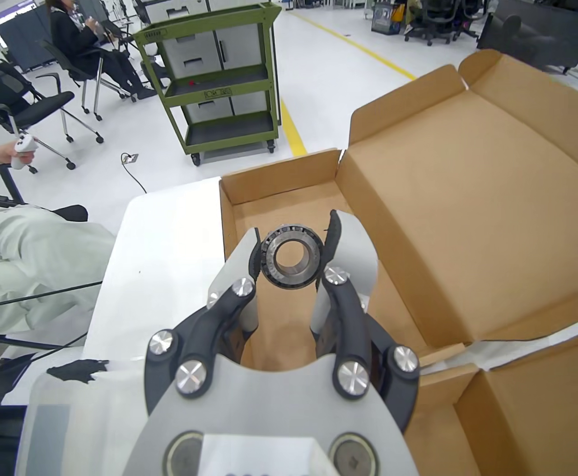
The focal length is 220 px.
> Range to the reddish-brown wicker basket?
not in view
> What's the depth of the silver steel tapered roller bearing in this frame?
12.3 cm
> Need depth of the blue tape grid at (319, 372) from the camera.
not visible
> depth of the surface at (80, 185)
142.3 cm
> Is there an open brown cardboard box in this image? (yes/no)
yes
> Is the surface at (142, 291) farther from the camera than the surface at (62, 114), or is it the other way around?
the surface at (62, 114)
